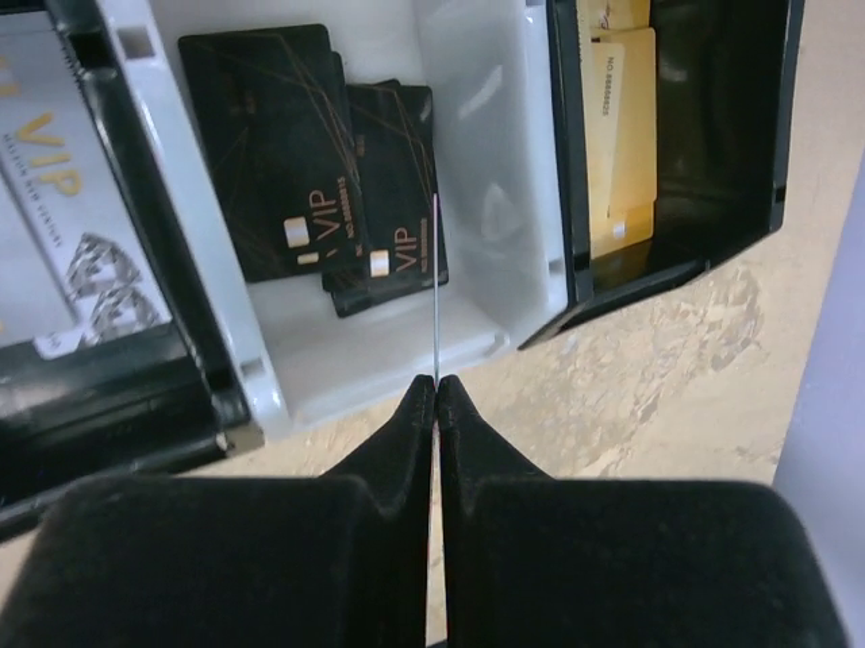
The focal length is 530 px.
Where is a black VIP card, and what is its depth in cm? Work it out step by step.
Pixel: (265, 87)
Edges: (256, 32), (295, 274)
Apparent size = sqrt((295 - 256)^2 + (274 - 32)^2) = 245 px
Actual size ≈ 9.2 cm
Distance = focal length * actual size / apparent size = 530 * 9.2 / 245 = 19.9 cm
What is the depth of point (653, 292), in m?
0.28
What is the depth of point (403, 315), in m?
0.25
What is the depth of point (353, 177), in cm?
21.9
